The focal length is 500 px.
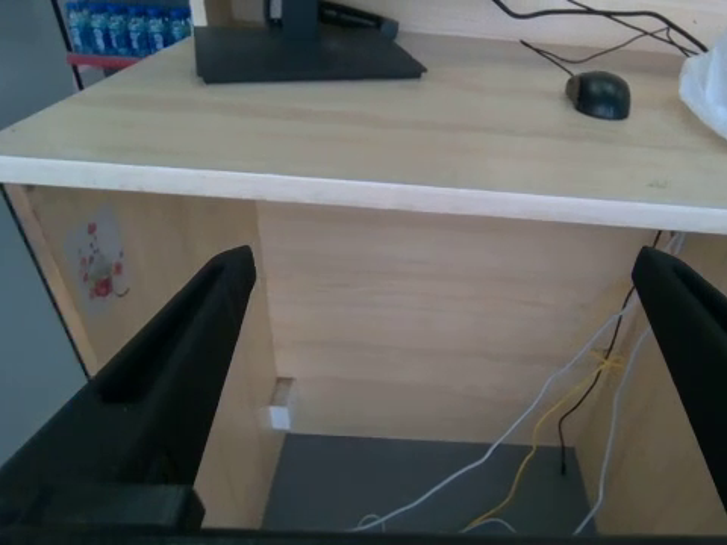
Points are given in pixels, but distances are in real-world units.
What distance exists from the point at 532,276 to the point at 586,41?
15.58 inches

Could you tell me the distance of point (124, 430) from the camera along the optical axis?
0.08 metres

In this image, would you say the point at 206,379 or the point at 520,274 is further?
the point at 520,274

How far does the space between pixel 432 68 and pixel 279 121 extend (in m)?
0.23

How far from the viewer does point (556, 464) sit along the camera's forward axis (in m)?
1.13

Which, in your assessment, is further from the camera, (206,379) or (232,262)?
(232,262)

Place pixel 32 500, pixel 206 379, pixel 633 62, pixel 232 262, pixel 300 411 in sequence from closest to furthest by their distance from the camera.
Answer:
pixel 32 500 → pixel 206 379 → pixel 232 262 → pixel 633 62 → pixel 300 411

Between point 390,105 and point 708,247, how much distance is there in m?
0.60

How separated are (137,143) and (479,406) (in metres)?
0.96

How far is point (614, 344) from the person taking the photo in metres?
0.96

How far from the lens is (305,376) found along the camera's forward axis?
110.1 centimetres

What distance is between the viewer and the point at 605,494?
1.03 m

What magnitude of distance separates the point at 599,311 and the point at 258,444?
0.71m

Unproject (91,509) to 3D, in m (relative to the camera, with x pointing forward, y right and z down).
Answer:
(0.065, -0.034, 0.030)

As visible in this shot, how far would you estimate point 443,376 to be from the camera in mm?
1067

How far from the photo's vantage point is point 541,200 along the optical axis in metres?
0.32

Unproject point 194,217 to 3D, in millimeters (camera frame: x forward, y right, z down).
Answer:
(604, -197, -63)

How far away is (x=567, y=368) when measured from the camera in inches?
39.97

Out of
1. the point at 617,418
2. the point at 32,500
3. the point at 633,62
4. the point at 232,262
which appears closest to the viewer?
the point at 32,500

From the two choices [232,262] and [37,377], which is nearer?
[232,262]

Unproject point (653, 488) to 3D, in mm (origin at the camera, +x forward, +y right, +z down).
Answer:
(855, 532, 397)

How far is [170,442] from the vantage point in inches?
3.38

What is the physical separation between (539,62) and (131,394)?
0.63 metres
